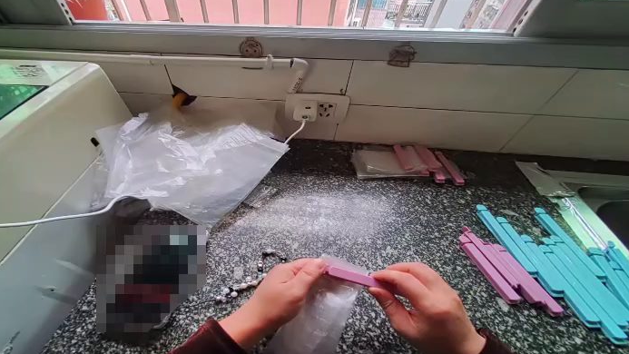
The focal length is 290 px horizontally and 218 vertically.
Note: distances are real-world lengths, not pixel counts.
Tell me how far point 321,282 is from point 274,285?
5.7 centimetres

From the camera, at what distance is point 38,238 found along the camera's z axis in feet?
0.948

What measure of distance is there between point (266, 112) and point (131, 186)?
11.96 inches

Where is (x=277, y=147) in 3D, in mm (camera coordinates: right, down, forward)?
(-63, -64, 481)

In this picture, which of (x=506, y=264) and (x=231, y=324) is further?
(x=506, y=264)

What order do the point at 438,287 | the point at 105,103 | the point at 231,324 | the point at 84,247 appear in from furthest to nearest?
the point at 105,103 > the point at 84,247 > the point at 438,287 > the point at 231,324

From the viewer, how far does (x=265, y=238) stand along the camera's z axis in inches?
15.93

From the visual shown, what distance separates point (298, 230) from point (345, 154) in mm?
261

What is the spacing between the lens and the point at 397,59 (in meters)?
0.509

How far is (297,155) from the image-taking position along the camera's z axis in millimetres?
597

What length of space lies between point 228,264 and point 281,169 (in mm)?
265

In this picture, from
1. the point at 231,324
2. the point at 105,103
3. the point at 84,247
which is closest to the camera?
the point at 231,324

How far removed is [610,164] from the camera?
0.662 metres

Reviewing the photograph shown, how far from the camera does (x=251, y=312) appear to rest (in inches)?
9.57

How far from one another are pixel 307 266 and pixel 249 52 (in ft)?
1.517

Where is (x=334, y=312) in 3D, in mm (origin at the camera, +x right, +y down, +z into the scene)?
(20, 178, 269)

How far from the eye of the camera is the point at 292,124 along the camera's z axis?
0.558m

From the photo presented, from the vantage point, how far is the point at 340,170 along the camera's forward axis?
1.849 feet

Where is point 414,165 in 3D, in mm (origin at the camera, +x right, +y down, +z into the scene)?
(177, -26, 559)

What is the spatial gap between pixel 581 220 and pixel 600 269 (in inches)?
4.77

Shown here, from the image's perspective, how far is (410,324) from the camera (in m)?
0.254

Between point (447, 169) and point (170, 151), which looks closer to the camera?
point (170, 151)
